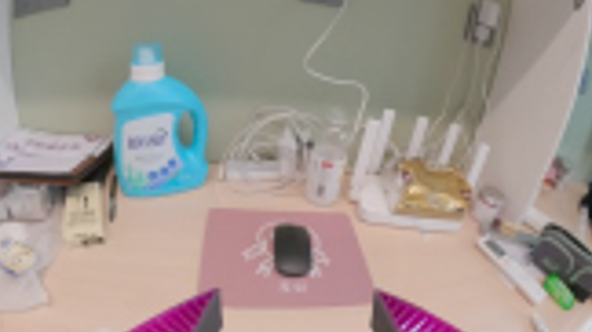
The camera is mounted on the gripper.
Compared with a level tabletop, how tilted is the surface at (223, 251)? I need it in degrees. 1
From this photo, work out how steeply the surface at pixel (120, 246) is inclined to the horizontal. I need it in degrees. 0
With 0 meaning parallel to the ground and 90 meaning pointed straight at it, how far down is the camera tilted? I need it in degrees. 30
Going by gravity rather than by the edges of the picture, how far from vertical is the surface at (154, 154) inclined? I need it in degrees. 3
